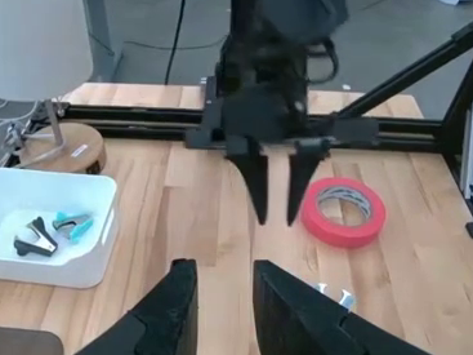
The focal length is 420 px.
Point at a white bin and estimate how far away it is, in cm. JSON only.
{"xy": [14, 196], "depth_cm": 61.1}
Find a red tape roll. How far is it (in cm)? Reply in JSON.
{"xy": [347, 236], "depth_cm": 57.5}
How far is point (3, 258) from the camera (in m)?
0.515
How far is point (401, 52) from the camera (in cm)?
267.5
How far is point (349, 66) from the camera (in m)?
2.558
